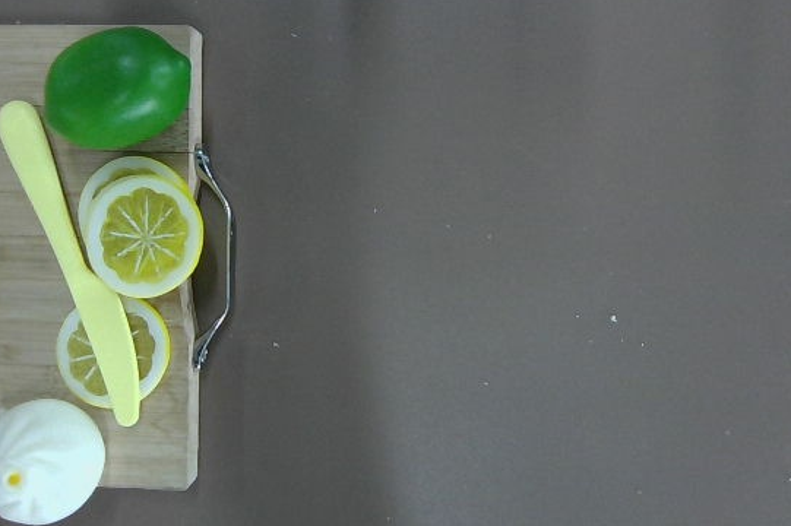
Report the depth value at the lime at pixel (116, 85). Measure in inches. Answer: approximately 11.8 in
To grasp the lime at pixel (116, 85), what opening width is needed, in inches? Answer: approximately 2.5 in
